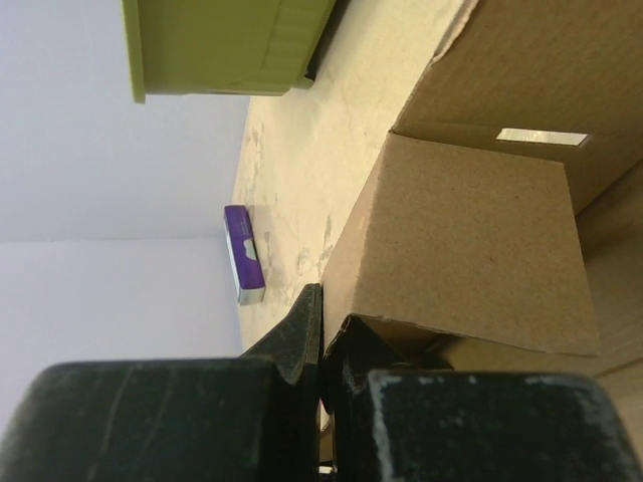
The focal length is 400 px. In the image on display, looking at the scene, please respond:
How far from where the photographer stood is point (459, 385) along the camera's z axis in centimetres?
3.2

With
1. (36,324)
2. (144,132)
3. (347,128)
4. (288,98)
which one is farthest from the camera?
(36,324)

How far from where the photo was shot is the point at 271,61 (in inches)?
13.79

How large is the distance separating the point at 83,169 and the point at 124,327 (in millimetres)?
336

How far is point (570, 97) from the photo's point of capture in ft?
0.33

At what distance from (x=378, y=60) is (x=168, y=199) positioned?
27.26 inches

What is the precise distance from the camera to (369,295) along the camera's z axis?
0.09m

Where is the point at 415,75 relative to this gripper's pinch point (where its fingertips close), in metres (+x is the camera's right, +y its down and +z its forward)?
(0.055, -0.124, 0.094)

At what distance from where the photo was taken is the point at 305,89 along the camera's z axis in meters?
0.42

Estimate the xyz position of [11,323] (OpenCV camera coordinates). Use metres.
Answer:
(-0.631, 0.152, 0.775)

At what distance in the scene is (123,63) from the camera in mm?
579

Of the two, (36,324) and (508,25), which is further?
(36,324)

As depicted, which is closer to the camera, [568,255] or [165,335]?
[568,255]

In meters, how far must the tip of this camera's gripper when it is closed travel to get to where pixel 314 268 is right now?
0.28

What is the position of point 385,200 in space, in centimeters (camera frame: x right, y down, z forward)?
(1.4, -1.2, 9.9)

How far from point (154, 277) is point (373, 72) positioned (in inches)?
31.05

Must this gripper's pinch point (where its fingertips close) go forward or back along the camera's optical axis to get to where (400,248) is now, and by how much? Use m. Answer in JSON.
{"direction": "back", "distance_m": 0.058}

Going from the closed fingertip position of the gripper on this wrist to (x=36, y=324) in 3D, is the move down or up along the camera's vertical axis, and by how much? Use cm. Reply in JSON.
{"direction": "down", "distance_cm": 13.9}

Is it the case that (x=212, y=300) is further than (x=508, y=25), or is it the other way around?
(x=212, y=300)

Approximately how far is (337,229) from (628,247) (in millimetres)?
248

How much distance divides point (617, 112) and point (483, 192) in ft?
0.14

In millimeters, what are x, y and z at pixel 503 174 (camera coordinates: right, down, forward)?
(46, -19, 105)

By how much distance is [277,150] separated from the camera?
53.2 centimetres

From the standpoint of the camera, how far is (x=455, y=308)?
0.277 ft

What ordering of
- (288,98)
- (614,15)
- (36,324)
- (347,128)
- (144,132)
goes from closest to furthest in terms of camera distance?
(614,15)
(347,128)
(288,98)
(144,132)
(36,324)

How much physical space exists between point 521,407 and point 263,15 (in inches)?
13.26

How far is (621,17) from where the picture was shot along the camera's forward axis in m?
0.08
